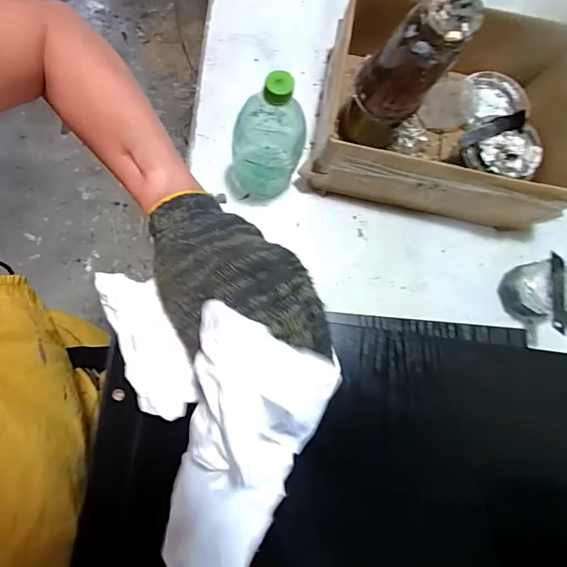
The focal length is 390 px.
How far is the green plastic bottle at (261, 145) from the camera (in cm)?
48.5
